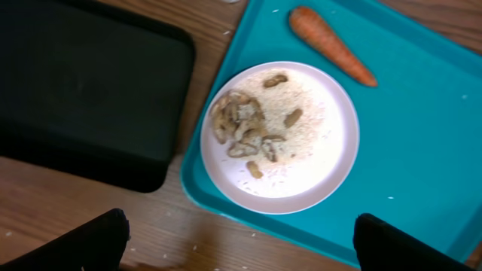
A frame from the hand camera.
Of the pair the teal tray seen at (412, 184) and the carrot seen at (310, 26), the one farther out is the teal tray.
The bowl seen at (227, 170) measures 19 centimeters across.
Judging by eye, the bowl seen at (227, 170) is 31 centimeters from the camera.
